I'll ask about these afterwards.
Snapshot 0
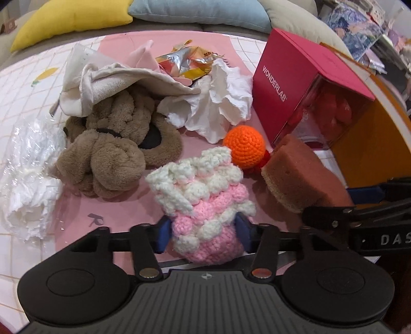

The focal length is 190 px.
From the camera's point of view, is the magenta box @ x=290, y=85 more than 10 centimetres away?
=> yep
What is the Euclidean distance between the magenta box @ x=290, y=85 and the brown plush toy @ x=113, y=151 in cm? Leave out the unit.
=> 18.5
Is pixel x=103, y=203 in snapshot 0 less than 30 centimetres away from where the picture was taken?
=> yep
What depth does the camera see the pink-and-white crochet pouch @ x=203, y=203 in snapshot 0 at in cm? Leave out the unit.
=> 13.5
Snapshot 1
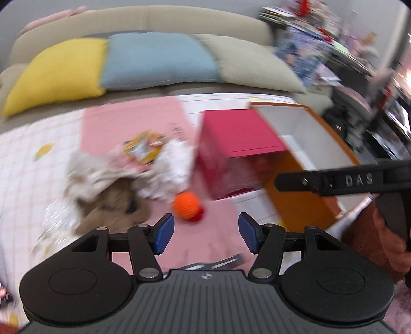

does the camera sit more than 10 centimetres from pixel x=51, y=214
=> yep
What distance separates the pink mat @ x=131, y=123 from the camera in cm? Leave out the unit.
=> 44.5
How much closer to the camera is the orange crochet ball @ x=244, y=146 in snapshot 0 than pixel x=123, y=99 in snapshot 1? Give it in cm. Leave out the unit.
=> 35.2
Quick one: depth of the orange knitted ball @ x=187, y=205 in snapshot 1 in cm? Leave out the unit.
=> 29.2
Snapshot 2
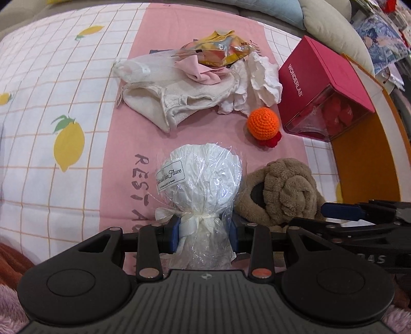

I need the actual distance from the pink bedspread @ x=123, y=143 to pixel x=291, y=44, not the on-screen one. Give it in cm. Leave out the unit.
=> 48.0
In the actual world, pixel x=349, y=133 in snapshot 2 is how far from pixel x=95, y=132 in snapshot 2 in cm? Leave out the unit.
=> 39.1
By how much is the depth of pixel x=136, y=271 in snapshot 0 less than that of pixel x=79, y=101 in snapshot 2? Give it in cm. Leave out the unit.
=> 15.3
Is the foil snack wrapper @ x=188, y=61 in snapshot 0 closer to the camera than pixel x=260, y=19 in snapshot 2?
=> yep
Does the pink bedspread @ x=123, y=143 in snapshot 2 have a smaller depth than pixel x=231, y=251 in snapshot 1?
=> yep
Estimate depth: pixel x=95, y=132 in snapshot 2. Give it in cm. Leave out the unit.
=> 20.7
